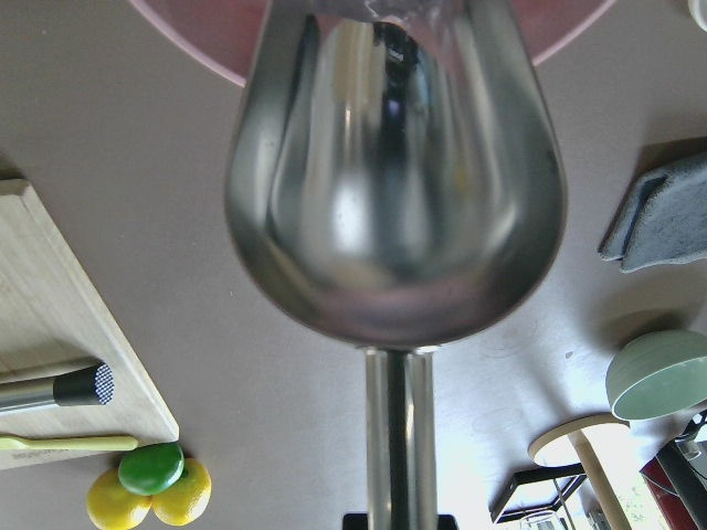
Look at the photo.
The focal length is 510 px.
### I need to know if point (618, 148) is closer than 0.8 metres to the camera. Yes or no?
yes

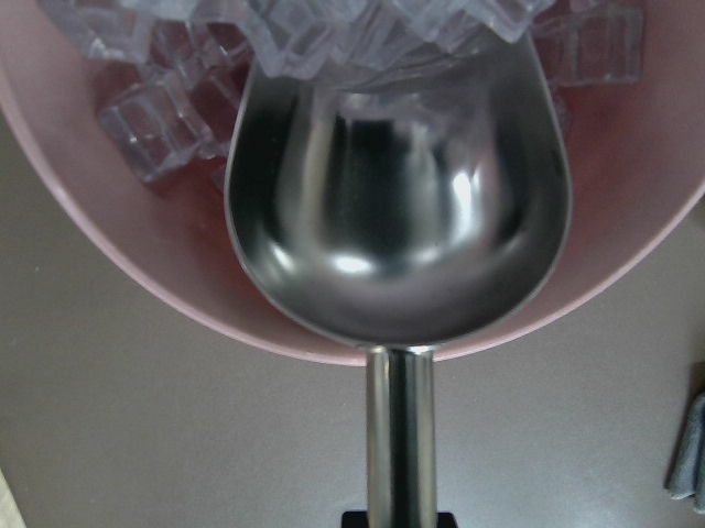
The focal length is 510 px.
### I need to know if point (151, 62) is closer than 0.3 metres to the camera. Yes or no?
yes

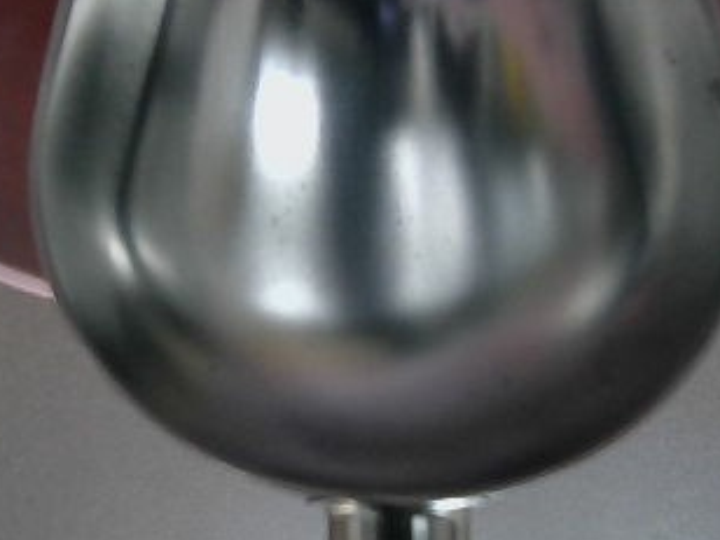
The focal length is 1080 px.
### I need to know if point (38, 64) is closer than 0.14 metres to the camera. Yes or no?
no

